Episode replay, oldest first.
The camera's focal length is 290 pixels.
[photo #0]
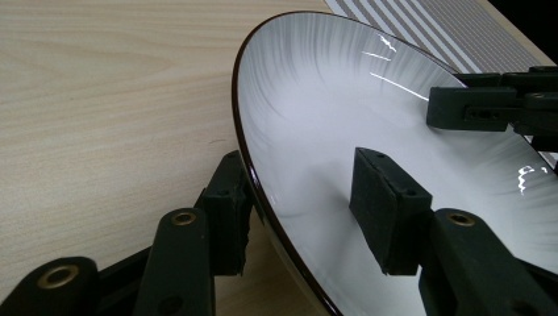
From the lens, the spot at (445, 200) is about 161mm away.
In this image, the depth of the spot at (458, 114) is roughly 164mm.
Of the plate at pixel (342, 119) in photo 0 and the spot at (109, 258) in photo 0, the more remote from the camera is the plate at pixel (342, 119) in photo 0.
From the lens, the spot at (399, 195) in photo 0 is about 72mm away.
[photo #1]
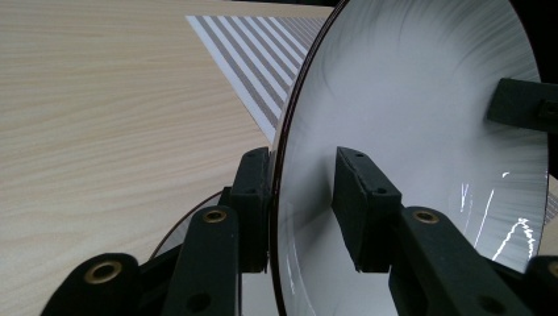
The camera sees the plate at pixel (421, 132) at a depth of 141mm.
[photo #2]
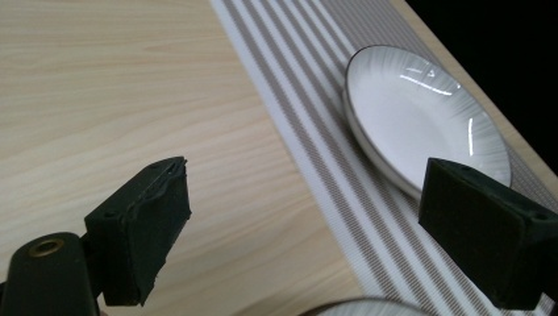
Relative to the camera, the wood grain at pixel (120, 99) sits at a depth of 193mm.
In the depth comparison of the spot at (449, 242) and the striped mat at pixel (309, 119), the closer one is the spot at (449, 242).
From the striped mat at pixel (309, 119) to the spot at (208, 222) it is 125mm.
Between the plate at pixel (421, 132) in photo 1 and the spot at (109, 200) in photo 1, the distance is 202mm.
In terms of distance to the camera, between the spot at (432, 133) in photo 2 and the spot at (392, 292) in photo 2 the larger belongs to the spot at (432, 133) in photo 2.
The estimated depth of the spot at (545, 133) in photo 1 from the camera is 157mm.
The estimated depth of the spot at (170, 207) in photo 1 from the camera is 207mm.
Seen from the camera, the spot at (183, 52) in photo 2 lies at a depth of 234mm.
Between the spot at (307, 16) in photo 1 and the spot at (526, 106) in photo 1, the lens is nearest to the spot at (526, 106) in photo 1.
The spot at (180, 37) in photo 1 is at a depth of 361mm.
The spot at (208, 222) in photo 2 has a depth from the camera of 173mm.
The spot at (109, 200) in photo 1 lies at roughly 198mm from the camera.
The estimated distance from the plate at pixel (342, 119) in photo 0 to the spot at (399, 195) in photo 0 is 107mm.
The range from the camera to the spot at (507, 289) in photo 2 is 65mm.
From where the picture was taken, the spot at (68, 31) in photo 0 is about 159mm away.
